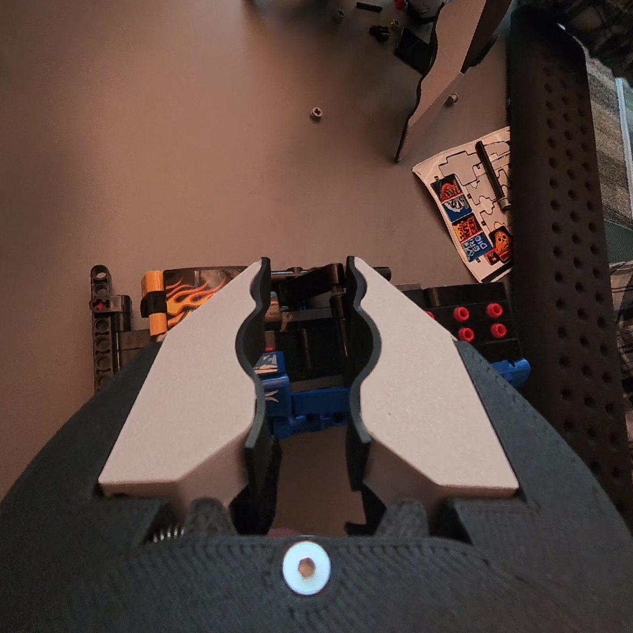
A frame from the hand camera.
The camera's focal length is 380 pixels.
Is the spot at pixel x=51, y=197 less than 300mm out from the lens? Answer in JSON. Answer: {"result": true}
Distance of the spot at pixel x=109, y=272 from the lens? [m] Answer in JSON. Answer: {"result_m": 0.174}
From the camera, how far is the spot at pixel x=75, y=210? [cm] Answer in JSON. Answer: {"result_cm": 18.3}
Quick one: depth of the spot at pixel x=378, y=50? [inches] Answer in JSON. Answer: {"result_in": 11.7}
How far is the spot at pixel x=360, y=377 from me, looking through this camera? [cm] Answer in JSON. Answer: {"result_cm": 8.5}
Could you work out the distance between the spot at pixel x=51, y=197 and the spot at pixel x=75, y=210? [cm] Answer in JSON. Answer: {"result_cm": 1.2}
